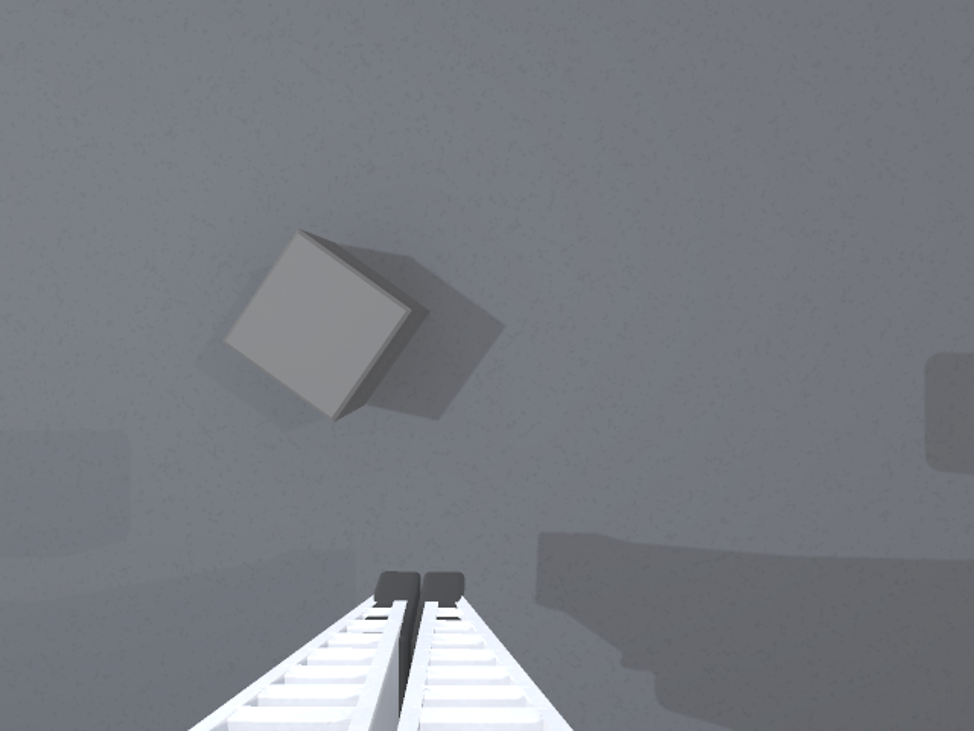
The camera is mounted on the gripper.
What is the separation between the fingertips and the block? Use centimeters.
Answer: 6.4cm
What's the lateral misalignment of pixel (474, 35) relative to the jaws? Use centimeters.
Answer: 1.0cm right
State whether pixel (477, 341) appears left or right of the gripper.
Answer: right
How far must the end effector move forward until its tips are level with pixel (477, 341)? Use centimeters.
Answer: 4.8cm
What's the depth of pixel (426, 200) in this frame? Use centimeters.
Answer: 17.1cm
